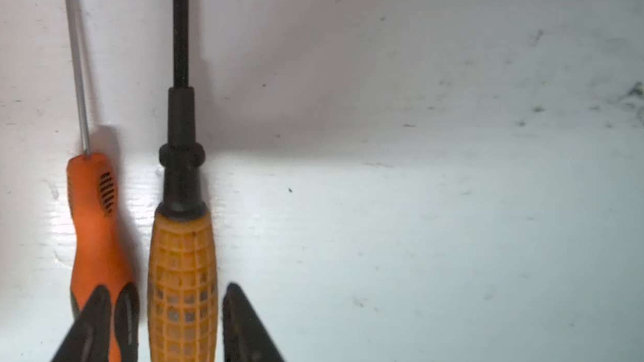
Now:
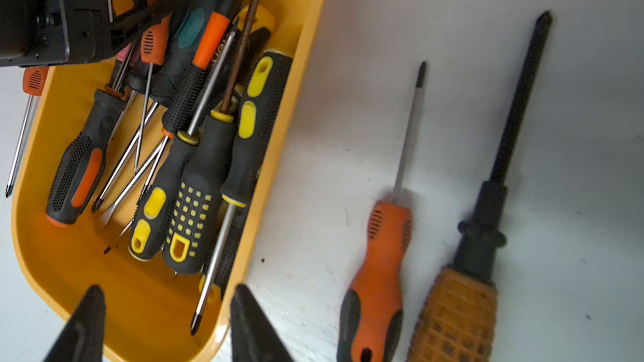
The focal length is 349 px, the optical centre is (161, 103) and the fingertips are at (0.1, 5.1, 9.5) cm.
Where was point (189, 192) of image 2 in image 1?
out of view
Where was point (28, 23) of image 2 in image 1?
out of view
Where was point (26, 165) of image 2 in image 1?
out of view
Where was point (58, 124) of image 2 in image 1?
out of view
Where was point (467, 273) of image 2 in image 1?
[174, 216]
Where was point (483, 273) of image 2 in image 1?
[188, 208]
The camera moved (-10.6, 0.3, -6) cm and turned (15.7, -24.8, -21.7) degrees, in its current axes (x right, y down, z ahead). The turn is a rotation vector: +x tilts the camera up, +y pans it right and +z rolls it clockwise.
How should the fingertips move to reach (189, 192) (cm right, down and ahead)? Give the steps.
Same point in image 1: out of view, so can't triangulate
Depth by eye ≈ 20.4 cm
Right of the camera ≈ 1.6 cm
Down from the camera ≈ 4.9 cm
Offset = (right, down, depth) - fingertips = (1.6, 4.9, 20.4) - (0.1, 5.1, 9.5) = (1.5, -0.2, 10.9) cm
Is that point where the fingertips would close? no
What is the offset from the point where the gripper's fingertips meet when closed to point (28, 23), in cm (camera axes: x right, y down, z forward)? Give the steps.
Same point in image 1: out of view, so can't triangulate
Depth by eye ≈ 14.5 cm
Right of the camera ≈ -5.5 cm
Down from the camera ≈ -3.1 cm
Offset = (right, down, depth) - fingertips = (-5.5, -3.1, 14.5) - (0.1, 5.1, 9.5) = (-5.6, -8.2, 5.0) cm
Is that point where the fingertips would close? no
